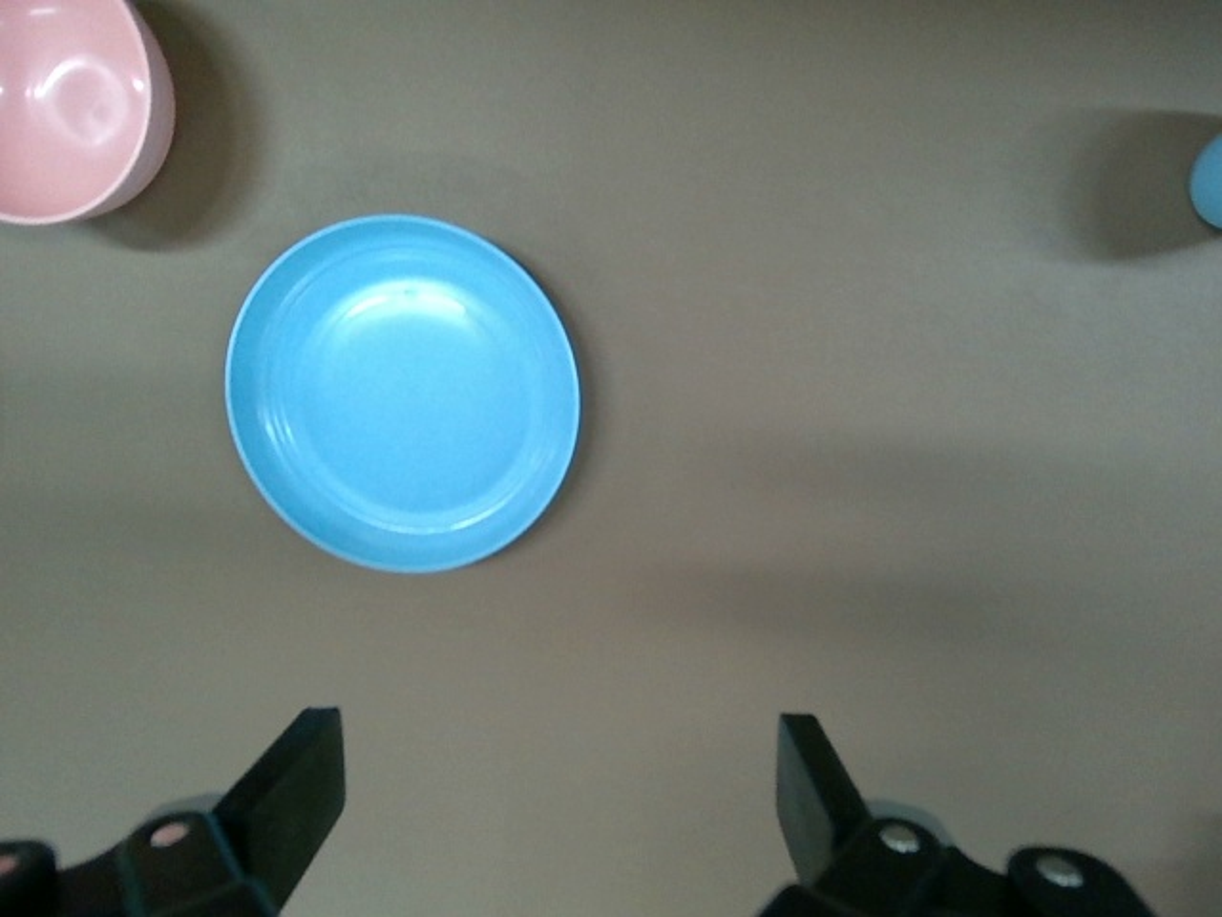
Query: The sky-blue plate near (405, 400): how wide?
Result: It's about 20 cm across.
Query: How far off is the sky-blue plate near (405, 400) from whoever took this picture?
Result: Somewhere near 43 cm.
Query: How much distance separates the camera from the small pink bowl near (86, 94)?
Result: Looks like 39 cm.
